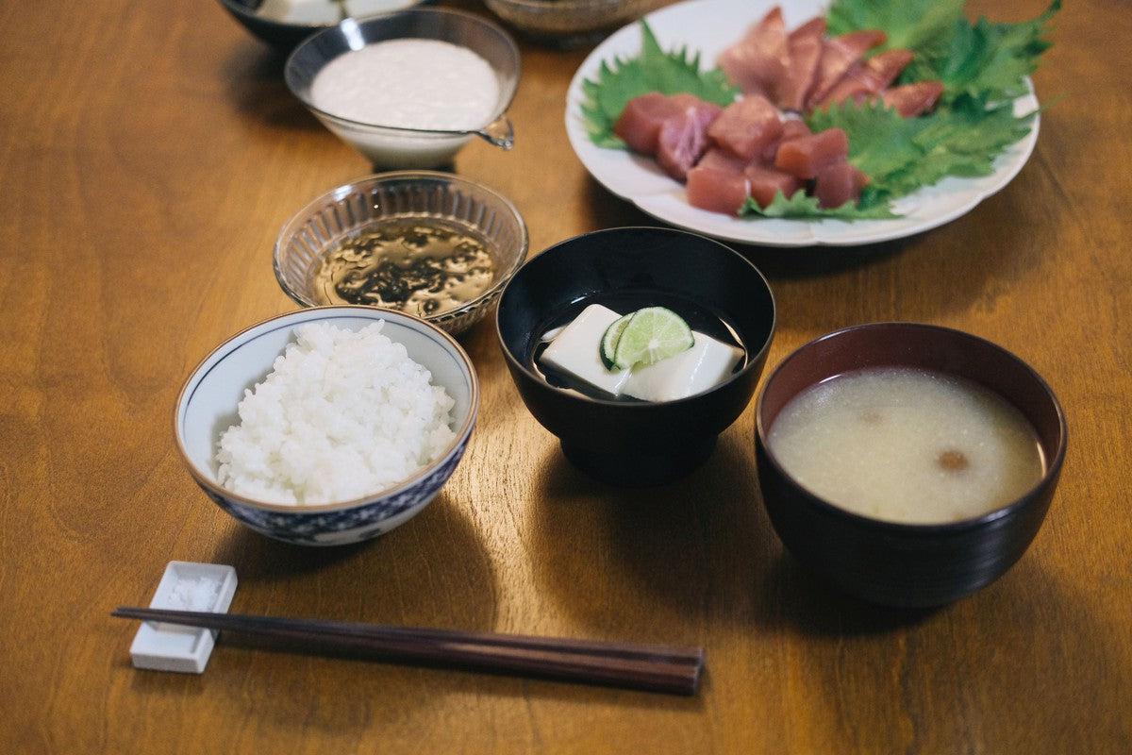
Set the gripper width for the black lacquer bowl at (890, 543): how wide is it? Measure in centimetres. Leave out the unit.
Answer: 10.3
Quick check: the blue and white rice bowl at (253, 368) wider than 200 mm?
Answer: no
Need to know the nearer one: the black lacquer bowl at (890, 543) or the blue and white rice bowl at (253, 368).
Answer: black lacquer bowl
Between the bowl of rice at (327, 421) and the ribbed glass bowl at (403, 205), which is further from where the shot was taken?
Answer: ribbed glass bowl
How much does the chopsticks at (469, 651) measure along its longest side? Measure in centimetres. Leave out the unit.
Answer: 21.3
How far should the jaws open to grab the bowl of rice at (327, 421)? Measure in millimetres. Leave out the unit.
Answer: 119
